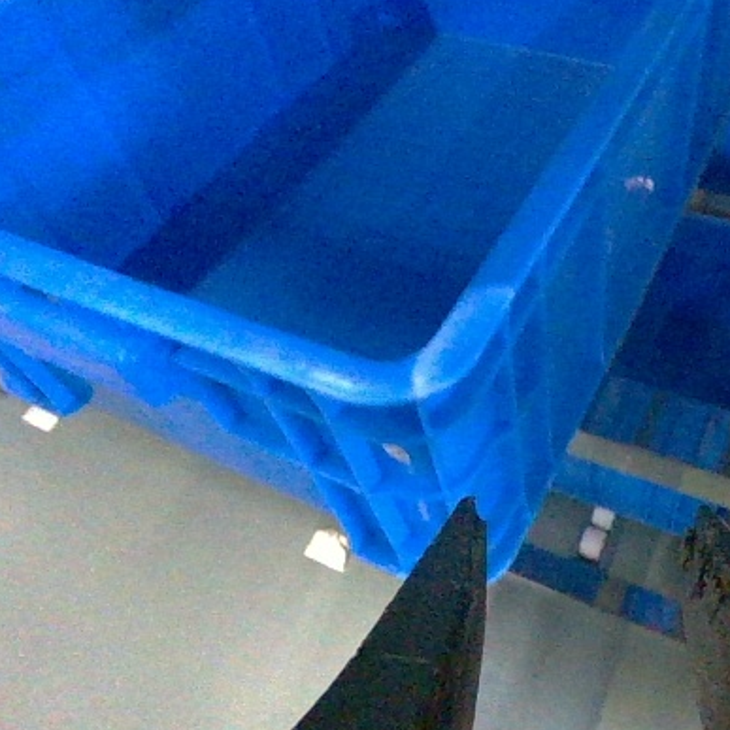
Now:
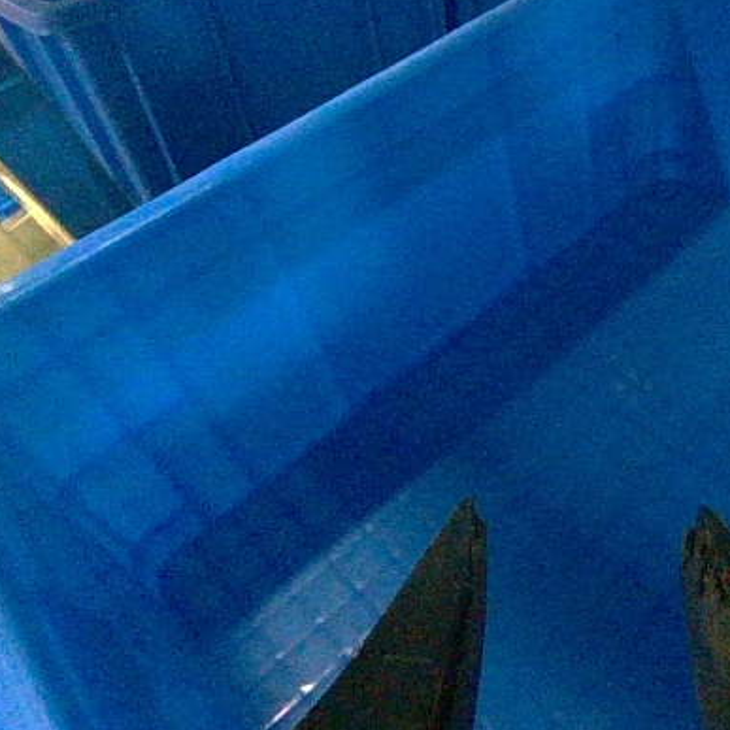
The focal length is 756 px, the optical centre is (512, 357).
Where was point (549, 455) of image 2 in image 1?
[331, 217]
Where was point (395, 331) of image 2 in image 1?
[184, 146]
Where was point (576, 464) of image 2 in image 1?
[352, 218]
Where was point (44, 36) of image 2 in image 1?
out of view
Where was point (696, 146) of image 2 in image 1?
out of view
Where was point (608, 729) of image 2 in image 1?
[407, 351]
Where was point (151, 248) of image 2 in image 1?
out of view
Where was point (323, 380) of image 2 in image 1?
[133, 186]
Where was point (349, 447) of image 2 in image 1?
[167, 242]
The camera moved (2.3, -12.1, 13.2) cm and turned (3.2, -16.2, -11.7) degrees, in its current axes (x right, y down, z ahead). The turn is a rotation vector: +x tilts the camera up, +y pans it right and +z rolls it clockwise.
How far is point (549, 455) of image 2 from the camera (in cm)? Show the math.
Same point in image 1: (331, 217)
Lens distortion: small
Without the rotation = (331, 217) rotated by (-3.2, 16.2, 11.7) degrees = (574, 252)
Disparity in y = 252 - 455 = -203 px
Pixels from centre = 252 - 357 = -105 px
Depth = (focal length · move down - pixels from centre · move ahead) / disparity = (756 · (-12.1) - (-105) · 13.2) / (-203) = (-9147.6 - (-1386)) / (-203) = -7761.6 / (-203) = 38.2 cm
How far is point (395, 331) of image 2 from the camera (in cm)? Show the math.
Same point in image 1: (184, 146)
Lens distortion: small
Without the rotation = (184, 146) rotated by (-3.2, 16.2, 11.7) degrees = (457, 167)
Disparity in y = 167 - 331 = -164 px
Pixels from centre = 167 - 357 = -190 px
Depth = (focal length · move down - pixels from centre · move ahead) / disparity = (756 · (-12.1) - (-190) · 13.2) / (-164) = (-9147.6 - (-2508)) / (-164) = -6639.6 / (-164) = 40.5 cm
